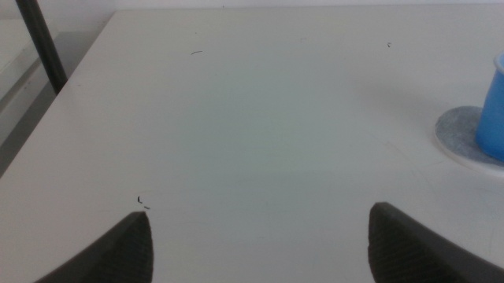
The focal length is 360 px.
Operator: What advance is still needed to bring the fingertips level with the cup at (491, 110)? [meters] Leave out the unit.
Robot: 0.172
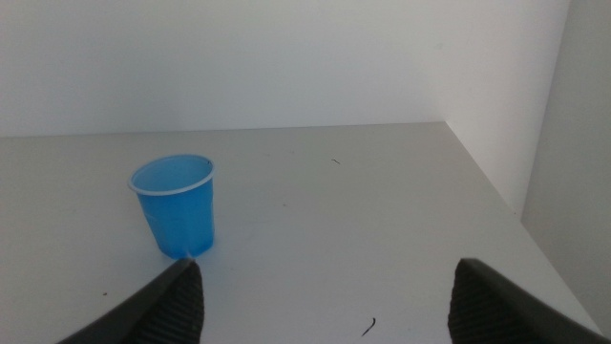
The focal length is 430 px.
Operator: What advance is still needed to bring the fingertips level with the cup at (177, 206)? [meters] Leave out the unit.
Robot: 0.217
